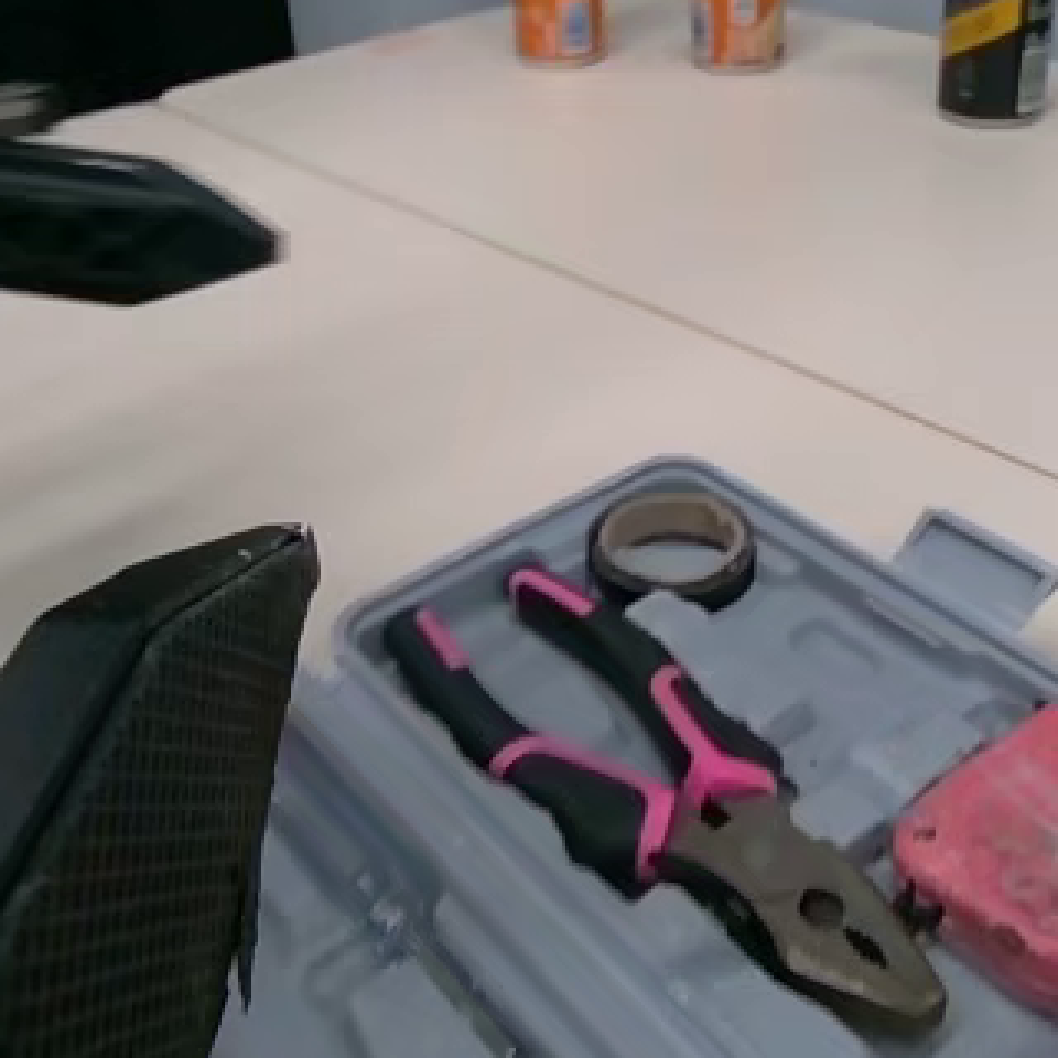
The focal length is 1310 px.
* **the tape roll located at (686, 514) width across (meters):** 0.04
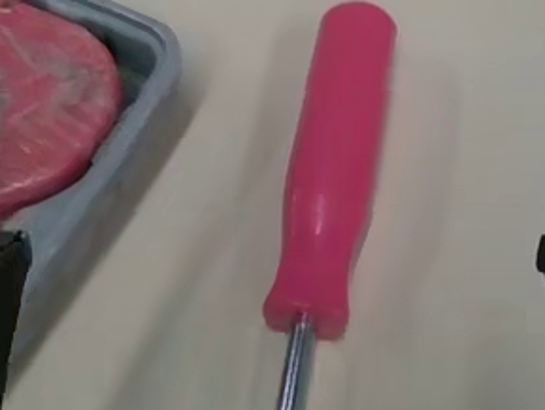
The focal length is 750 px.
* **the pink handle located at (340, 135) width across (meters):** 0.02
